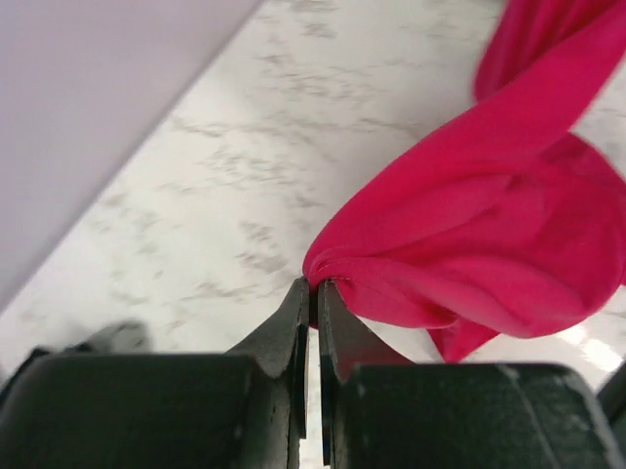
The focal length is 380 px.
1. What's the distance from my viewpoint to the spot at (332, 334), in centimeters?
8.9 cm
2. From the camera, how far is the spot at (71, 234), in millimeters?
616 mm
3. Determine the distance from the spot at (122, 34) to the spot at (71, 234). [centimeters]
32.6 cm
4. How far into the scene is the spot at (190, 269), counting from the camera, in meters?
0.569 m
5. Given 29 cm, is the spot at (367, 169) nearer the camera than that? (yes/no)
no
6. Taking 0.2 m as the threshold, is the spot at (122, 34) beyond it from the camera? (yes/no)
yes
